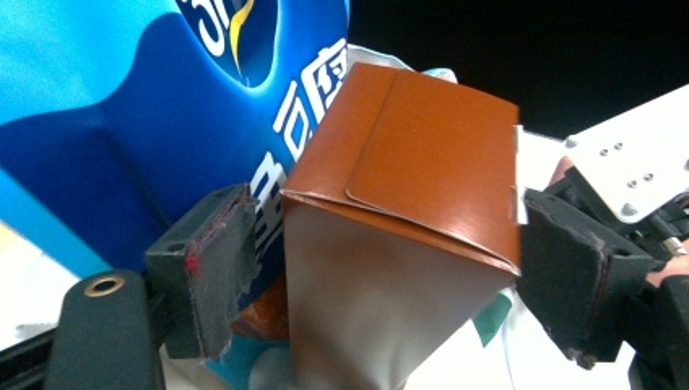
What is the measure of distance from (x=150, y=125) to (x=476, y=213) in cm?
6.9

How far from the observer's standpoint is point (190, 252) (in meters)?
0.060

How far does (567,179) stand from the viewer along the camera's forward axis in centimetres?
22.0

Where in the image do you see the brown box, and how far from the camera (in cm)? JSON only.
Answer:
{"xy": [407, 187], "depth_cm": 8.1}

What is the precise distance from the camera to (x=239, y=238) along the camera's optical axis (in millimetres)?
78

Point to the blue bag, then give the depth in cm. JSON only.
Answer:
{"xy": [122, 98], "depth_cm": 6.4}

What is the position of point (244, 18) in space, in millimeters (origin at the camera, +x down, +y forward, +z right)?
(-56, 111, -32)

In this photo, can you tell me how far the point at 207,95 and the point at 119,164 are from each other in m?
0.033

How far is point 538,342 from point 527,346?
1.1cm

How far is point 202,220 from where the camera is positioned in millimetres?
69

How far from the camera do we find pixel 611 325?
0.072 meters

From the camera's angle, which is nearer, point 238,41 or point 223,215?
point 223,215

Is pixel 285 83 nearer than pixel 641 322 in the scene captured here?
No

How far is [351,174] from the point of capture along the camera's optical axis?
80 millimetres

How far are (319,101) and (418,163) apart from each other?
0.098m

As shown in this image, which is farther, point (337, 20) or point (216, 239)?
point (337, 20)

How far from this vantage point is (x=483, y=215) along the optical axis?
2.82 inches

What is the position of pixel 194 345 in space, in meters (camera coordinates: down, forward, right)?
(0.028, 0.066, -0.029)

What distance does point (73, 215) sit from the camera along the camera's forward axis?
0.060 m
